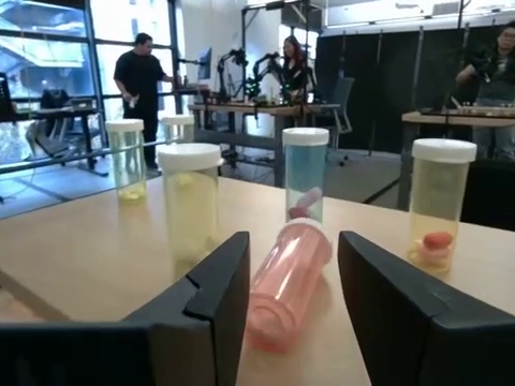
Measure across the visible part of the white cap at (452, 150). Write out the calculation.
Actual span ~ 2.8 cm
Endpoints: (412, 150), (475, 150)
Span in pixels = 475 - 412 = 63 px
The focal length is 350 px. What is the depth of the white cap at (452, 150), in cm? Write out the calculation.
Distance from the camera = focal length * actual span / span in pixels = 350 * 2.8 / 63 = 15.6 cm
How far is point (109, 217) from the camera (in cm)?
24.2
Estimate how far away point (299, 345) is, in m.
0.123
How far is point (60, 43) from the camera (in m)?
4.054
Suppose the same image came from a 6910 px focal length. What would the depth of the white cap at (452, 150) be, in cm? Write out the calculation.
Distance from the camera = focal length * actual span / span in pixels = 6910 * 2.8 / 63 = 307.1 cm
